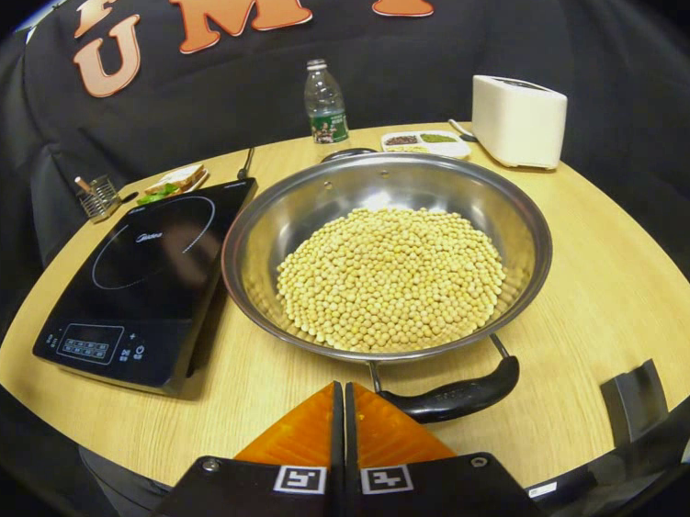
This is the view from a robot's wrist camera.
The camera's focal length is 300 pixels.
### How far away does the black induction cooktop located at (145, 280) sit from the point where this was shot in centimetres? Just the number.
23.0

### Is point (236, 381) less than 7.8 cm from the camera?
No

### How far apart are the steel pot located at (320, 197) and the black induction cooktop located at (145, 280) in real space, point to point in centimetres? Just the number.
19.6

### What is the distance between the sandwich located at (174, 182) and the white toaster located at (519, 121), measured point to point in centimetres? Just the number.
58.5

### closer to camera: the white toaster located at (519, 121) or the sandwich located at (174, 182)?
white toaster

